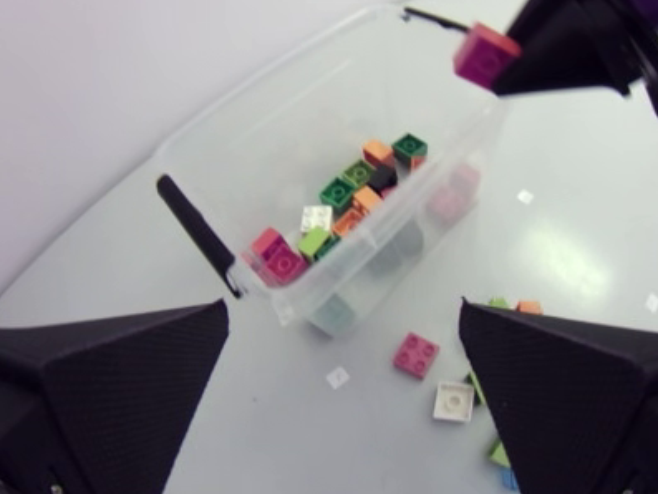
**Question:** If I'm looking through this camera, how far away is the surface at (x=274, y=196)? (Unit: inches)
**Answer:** 15.0 in

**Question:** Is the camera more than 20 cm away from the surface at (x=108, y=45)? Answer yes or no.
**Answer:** yes

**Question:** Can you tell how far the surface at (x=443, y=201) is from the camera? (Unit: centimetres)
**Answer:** 30.0 cm

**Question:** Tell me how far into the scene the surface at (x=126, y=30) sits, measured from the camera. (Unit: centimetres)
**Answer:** 41.1 cm

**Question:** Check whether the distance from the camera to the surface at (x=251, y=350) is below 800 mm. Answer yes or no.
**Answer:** yes

